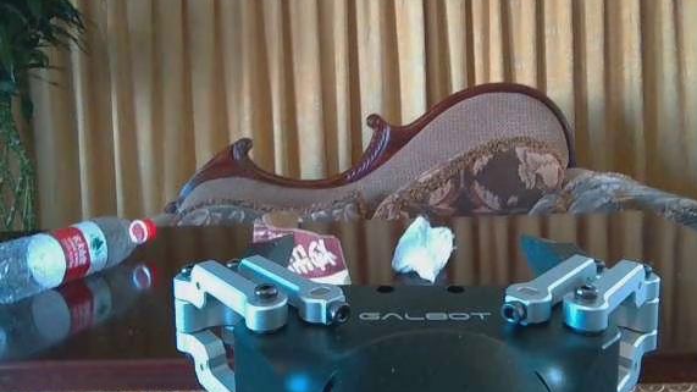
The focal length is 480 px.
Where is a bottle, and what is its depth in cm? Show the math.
Position in the image: (39, 261)
Endpoints: (67, 226), (81, 277)
Size in pixels = √((81 - 67)² + (277 - 226)²) = 53 px
Real size ≈ 6.2 cm
Distance = focal length · real size / size in pixels = 480 · 6.2 / 53 = 56.2 cm
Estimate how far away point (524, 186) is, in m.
1.663
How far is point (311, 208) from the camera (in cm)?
179.9
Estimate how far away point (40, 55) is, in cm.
205.0
